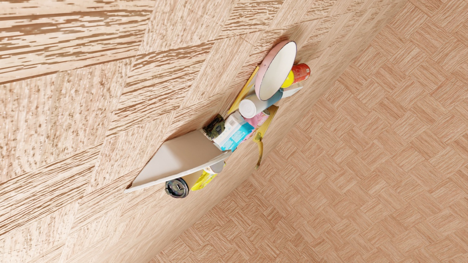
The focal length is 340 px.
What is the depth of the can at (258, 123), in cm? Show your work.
Edge pixels: (269, 113), (249, 136)
Actual size across the line of sight ≈ 13.1 cm
Apparent size = √((269 - 249)² + (136 - 113)²) = 30 px
Depth = focal length · actual size / apparent size = 340 · 13.1 / 30 = 148.5 cm
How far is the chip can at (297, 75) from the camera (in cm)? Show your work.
Edge pixels: (281, 86), (310, 74)
Actual size across the line of sight ≈ 11.5 cm
Apparent size = √((310 - 281)² + (86 - 74)²) = 31 px
Depth = focal length · actual size / apparent size = 340 · 11.5 / 31 = 126.1 cm
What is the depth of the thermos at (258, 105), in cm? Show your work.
Edge pixels: (240, 114), (281, 88)
Actual size across the line of sight ≈ 16.4 cm
Apparent size = √((281 - 240)² + (114 - 88)²) = 49 px
Depth = focal length · actual size / apparent size = 340 · 16.4 / 49 = 113.8 cm
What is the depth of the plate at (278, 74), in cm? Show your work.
Edge pixels: (292, 40), (260, 100)
Actual size across the line of sight ≈ 19.8 cm
Apparent size = √((292 - 260)² + (100 - 40)²) = 68 px
Depth = focal length · actual size / apparent size = 340 · 19.8 / 68 = 99.0 cm
